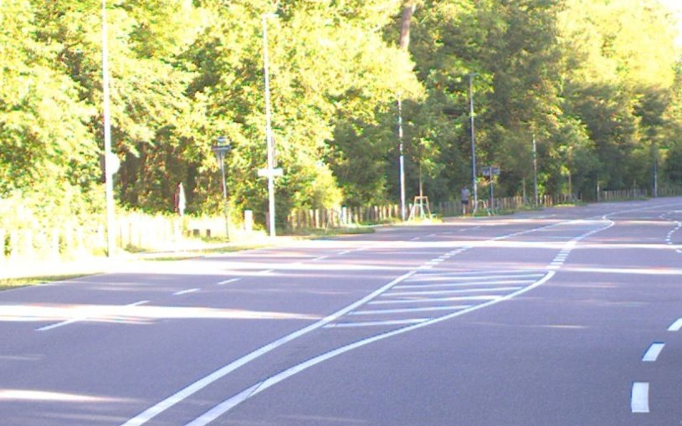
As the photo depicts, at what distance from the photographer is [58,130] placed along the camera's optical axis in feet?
255

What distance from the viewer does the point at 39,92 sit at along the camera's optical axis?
254 ft

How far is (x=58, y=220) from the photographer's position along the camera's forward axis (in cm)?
7274

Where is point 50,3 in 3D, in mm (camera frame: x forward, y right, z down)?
(77252, -7784, -5571)

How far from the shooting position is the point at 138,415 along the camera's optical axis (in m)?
20.0

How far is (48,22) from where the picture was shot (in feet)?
254

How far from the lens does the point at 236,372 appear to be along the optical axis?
24919mm

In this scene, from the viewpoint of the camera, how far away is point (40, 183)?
7908 centimetres

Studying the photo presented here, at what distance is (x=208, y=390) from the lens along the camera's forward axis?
2263cm

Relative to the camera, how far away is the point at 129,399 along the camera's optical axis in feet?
71.1

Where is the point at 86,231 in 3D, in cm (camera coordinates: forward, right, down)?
(7582, -670, 49)
